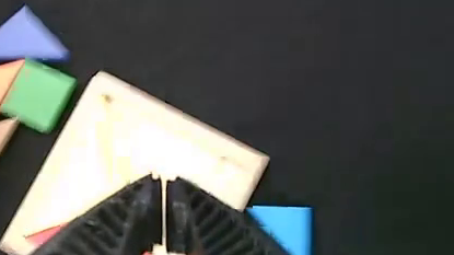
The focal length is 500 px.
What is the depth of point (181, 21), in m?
0.33
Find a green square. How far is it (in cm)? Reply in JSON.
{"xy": [41, 91], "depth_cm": 31.5}
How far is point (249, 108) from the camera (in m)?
0.32
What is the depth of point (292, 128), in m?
0.32
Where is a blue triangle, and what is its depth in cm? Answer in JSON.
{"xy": [21, 38], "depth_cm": 32.4}
